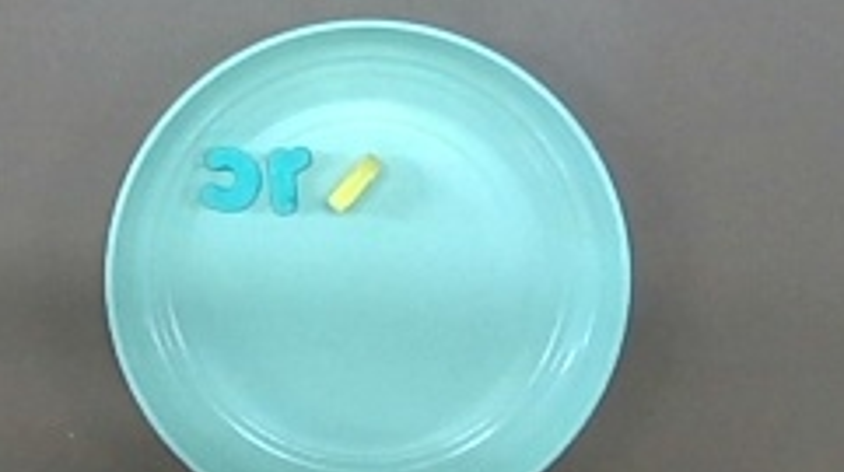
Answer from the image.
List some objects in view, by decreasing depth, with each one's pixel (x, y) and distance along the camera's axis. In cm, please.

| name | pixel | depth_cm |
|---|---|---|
| blue plastic letter | [239, 183] | 52.8 |
| blue plastic letter | [285, 166] | 52.8 |

